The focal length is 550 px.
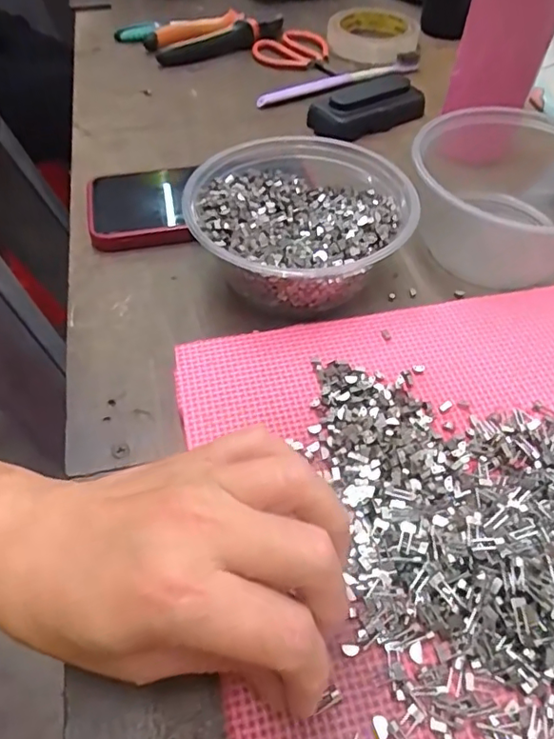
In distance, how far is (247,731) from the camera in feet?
0.648

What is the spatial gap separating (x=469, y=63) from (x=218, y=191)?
22.4 cm

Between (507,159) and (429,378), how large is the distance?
25.8cm

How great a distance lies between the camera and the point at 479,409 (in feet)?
0.933

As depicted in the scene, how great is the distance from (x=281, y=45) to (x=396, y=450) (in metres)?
0.518

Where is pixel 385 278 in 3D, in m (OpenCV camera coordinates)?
(0.072, -0.060, 0.363)

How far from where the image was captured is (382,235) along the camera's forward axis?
0.322 meters

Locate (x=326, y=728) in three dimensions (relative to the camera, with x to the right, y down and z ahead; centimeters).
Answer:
(1.8, 13.0, 19.8)

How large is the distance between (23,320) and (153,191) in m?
0.296

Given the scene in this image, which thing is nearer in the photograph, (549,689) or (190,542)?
(190,542)

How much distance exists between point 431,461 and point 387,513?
0.118 feet

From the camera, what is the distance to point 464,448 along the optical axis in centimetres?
26.7

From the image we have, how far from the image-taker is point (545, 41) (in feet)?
1.301

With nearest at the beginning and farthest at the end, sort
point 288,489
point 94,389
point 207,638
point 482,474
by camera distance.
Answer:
1. point 207,638
2. point 288,489
3. point 482,474
4. point 94,389

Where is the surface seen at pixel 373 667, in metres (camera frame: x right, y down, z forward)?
(0.037, 0.114, 0.210)

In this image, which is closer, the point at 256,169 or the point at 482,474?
the point at 482,474

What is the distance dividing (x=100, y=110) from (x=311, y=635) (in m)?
0.483

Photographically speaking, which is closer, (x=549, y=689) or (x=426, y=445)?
(x=549, y=689)

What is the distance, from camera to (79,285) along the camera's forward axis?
1.180 feet

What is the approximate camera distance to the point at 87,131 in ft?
1.577

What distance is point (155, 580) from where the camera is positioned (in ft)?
0.531

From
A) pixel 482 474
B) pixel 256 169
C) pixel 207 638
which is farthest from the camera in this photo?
pixel 256 169

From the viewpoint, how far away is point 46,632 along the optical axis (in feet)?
0.581
